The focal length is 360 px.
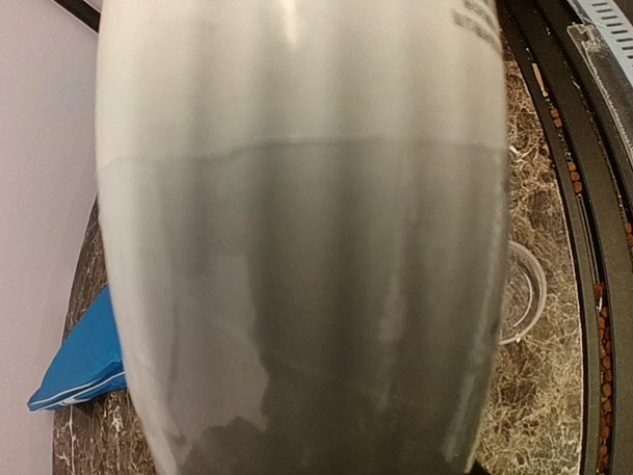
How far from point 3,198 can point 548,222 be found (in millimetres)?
761

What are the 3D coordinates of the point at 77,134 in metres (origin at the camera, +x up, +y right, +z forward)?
(0.216, -0.497, 0.607)

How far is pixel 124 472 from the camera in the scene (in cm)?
31.6

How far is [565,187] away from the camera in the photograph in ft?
0.655

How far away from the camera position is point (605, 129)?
191 millimetres

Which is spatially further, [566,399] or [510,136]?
[510,136]

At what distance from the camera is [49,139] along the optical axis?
1.810 ft

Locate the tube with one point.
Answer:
[302,241]

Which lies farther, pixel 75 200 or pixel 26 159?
pixel 75 200

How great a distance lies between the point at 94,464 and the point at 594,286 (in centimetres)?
57.7

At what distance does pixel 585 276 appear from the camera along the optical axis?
17.6 cm

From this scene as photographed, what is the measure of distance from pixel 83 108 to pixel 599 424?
2.974 ft

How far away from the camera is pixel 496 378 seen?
0.604 feet

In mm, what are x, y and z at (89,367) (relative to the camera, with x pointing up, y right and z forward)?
(-153, -268, 344)

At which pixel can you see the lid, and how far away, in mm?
[525, 292], 193 mm

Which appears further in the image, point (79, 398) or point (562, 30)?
point (79, 398)

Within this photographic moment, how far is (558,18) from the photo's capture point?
0.235 meters

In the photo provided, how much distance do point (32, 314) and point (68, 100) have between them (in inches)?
17.28

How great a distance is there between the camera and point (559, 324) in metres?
0.175
